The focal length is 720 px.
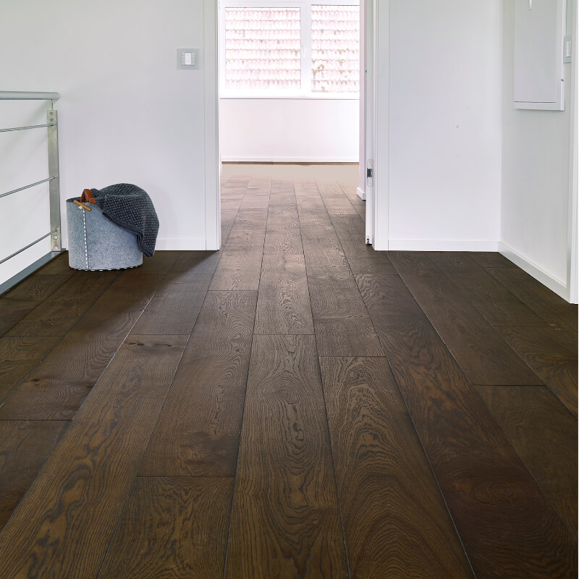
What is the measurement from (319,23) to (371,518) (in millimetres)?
8623

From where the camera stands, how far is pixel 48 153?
368 cm

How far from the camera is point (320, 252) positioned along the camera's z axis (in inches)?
147

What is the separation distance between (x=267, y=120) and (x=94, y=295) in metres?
6.81

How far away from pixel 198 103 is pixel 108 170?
1.91ft

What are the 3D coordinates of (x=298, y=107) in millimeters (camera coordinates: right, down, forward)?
(117, -2350, 9266)

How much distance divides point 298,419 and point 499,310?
4.07 feet

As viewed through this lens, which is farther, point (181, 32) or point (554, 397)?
point (181, 32)

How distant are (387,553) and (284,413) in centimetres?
60

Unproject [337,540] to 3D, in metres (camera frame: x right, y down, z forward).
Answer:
(0.08, 0.42, 1.21)

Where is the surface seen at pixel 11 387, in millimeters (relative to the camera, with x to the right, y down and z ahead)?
(-735, 259, 1896)

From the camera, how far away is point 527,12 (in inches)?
124

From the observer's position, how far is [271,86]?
365 inches

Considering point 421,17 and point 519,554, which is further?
point 421,17

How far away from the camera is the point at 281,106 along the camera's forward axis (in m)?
9.26

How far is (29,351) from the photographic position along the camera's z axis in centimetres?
219

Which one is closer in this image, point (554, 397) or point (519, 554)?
point (519, 554)

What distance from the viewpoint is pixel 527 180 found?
10.8 feet

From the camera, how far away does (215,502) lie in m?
1.33

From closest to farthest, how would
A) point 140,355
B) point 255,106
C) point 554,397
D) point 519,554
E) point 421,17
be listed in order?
point 519,554
point 554,397
point 140,355
point 421,17
point 255,106

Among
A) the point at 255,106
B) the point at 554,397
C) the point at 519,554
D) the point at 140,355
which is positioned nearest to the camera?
the point at 519,554

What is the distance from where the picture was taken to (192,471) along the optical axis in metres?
1.45

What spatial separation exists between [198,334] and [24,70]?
2.04 m
